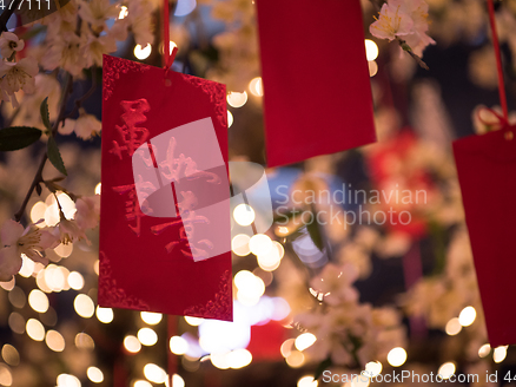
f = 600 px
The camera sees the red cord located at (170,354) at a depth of 43.6 centimetres.
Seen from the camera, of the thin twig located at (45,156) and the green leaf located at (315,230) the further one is the green leaf.
